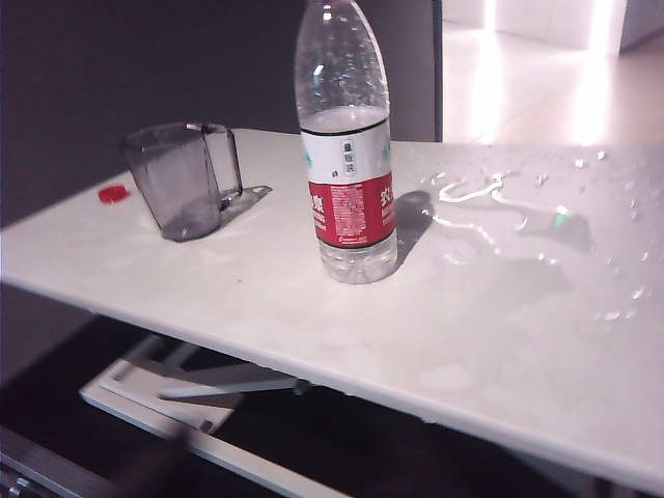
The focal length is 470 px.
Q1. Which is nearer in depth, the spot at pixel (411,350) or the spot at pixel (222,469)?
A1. Comparing how far the spot at pixel (411,350) and the spot at pixel (222,469) are from the camera, the nearer is the spot at pixel (411,350).

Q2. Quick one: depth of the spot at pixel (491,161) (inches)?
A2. The camera is separated from the spot at pixel (491,161) by 23.2 in.

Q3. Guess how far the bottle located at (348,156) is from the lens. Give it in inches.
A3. From the lens, the bottle located at (348,156) is about 13.0 in away.

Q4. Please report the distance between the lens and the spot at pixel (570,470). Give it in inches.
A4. The spot at pixel (570,470) lies at roughly 10.0 in from the camera.

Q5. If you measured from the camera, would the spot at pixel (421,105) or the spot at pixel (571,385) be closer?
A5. Between the spot at pixel (571,385) and the spot at pixel (421,105), the nearer to the camera turns out to be the spot at pixel (571,385).

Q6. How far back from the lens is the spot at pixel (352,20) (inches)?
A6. Looking through the camera, the spot at pixel (352,20) is about 12.0 in away.

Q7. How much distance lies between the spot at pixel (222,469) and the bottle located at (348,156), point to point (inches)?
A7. The direct distance between the spot at pixel (222,469) and the bottle located at (348,156) works out to 15.8 in.

